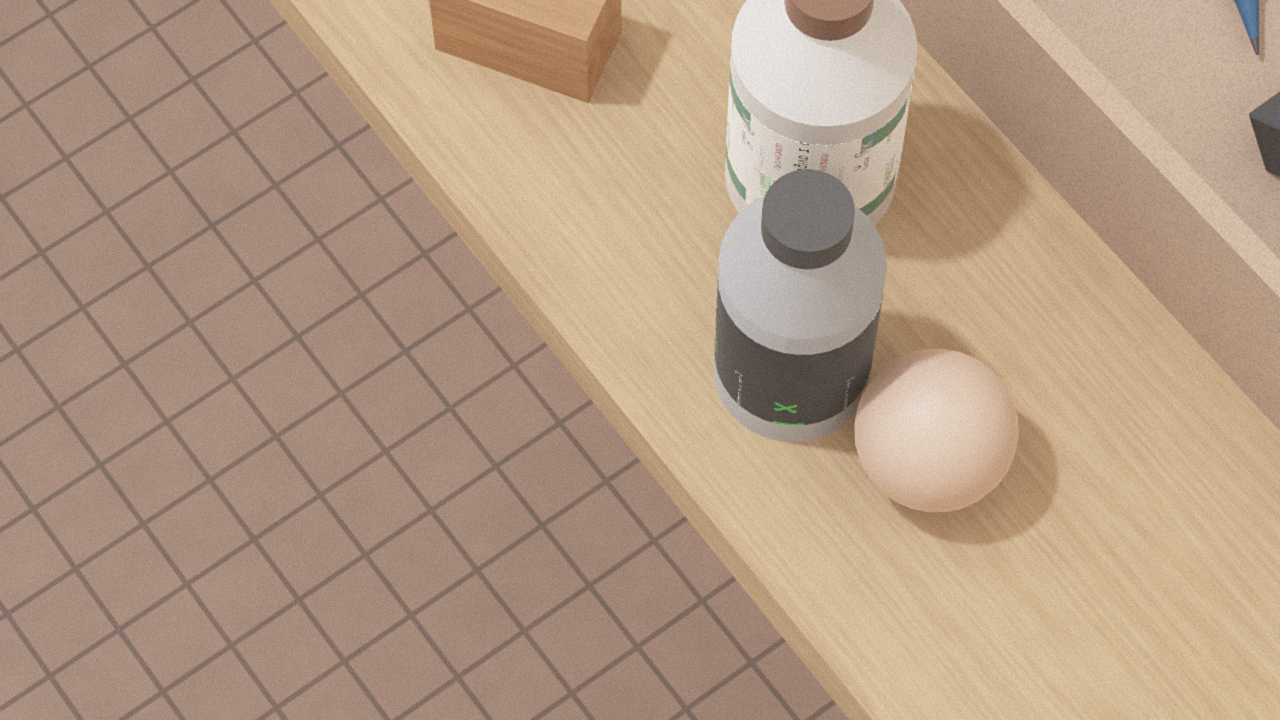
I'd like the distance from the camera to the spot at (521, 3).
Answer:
about 110.9 centimeters
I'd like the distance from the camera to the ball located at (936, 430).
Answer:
about 102.9 centimeters
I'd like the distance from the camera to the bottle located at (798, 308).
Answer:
about 100.1 centimeters
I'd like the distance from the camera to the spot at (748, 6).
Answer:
about 104.9 centimeters
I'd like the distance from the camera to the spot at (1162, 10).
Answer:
about 115.7 centimeters
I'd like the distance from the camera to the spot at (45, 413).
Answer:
about 204.0 centimeters
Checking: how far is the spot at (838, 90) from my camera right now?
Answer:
about 102.7 centimeters
